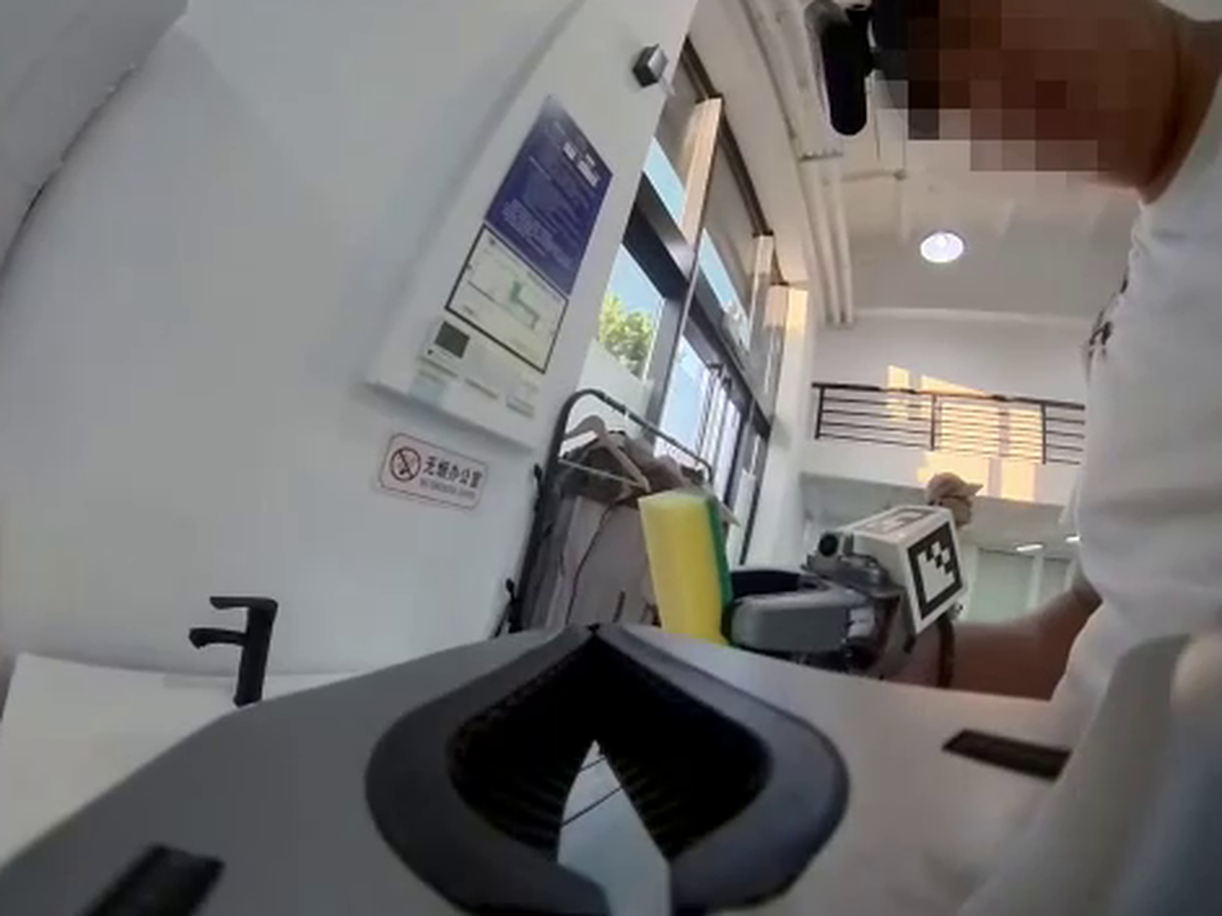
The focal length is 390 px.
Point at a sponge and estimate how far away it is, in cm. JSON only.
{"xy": [681, 561], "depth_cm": 21.0}
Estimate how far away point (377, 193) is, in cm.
62.4
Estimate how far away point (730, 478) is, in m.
3.423
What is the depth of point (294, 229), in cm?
51.9
